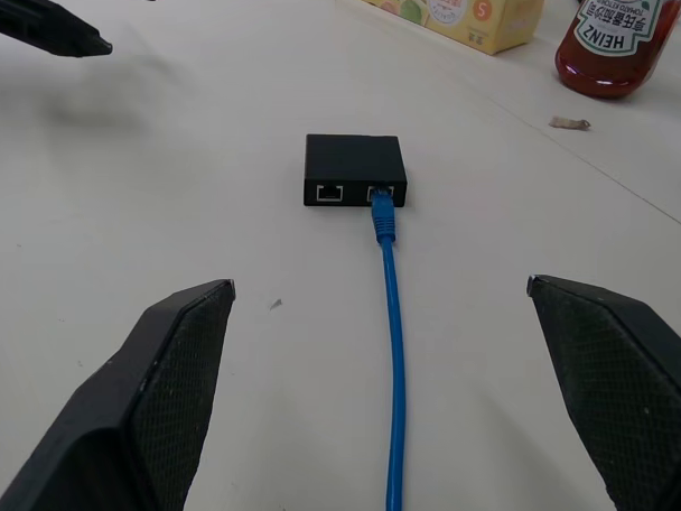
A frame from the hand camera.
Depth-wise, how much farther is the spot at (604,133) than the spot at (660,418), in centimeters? about 24.9cm
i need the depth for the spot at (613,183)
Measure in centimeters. about 27.1cm
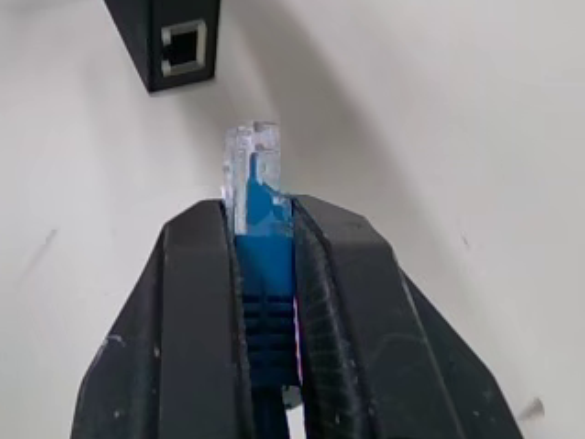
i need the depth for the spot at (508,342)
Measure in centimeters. about 18.6cm
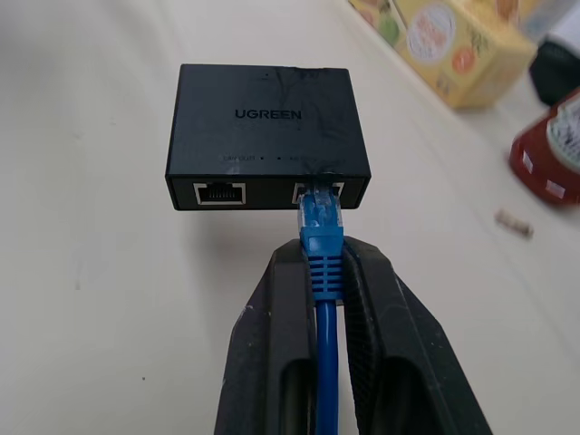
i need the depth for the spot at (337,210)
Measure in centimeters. about 10.0cm
